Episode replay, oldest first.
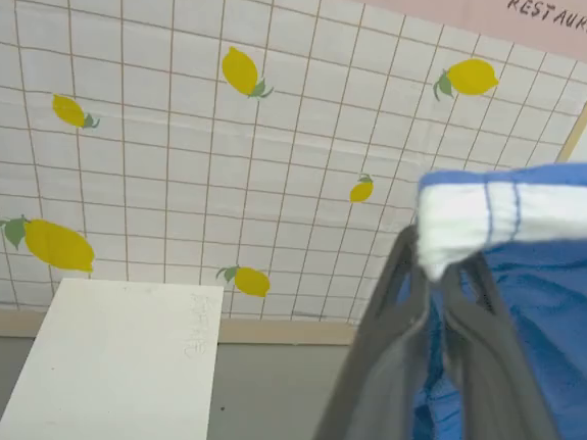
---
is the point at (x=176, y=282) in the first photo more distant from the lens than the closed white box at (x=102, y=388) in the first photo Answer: Yes
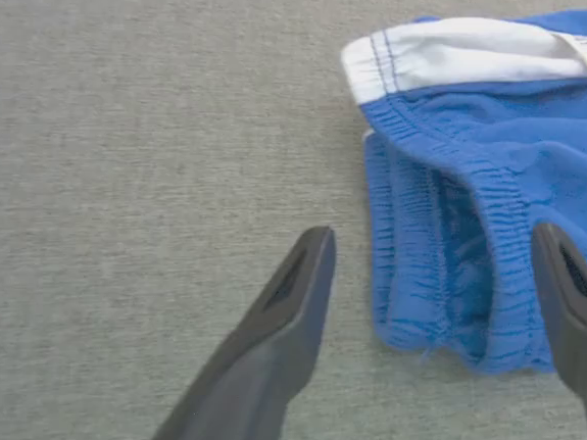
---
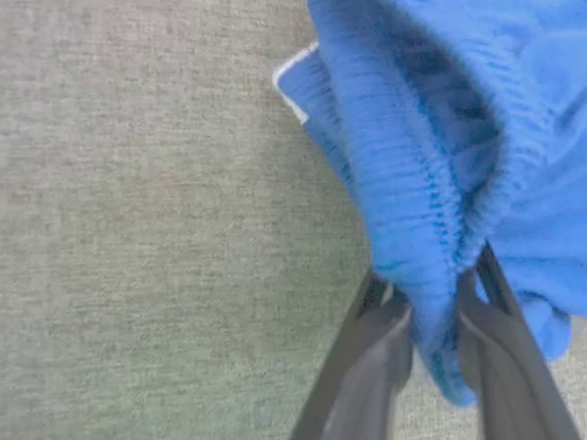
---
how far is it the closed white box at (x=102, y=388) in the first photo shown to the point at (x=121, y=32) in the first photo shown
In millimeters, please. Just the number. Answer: 417
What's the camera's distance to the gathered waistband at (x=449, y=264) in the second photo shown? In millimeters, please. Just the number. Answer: 145
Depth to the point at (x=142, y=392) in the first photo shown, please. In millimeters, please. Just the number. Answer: 672
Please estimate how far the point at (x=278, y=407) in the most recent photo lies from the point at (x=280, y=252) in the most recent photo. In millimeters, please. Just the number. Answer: 42
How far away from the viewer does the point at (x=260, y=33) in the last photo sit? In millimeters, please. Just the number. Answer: 149
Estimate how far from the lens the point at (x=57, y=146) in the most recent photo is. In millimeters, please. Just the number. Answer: 140
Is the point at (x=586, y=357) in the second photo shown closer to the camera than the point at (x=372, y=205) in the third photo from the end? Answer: Yes
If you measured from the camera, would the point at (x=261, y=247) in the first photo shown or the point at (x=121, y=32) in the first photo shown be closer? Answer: point at (x=121, y=32) in the first photo shown
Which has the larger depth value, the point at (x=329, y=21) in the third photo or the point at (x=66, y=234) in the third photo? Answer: point at (x=66, y=234) in the third photo
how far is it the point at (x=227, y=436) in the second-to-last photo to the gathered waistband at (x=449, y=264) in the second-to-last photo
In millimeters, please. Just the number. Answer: 94
